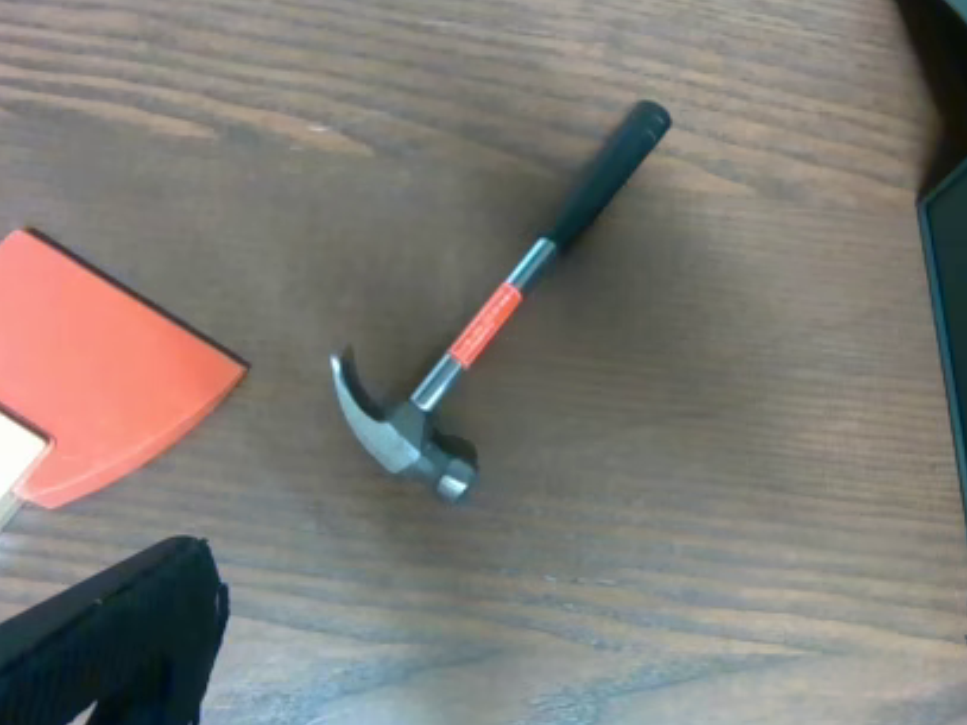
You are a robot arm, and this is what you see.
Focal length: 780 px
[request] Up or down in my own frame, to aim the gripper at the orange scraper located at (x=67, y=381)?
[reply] The gripper should go down.
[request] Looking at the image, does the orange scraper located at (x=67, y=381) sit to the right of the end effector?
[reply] no
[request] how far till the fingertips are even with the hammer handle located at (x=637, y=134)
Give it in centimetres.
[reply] Looks like 25.4 cm.
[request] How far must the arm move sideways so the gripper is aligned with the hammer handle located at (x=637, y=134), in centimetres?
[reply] My estimate is 1.6 cm to the right.
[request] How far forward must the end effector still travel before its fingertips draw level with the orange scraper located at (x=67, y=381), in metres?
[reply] About 0.148 m.
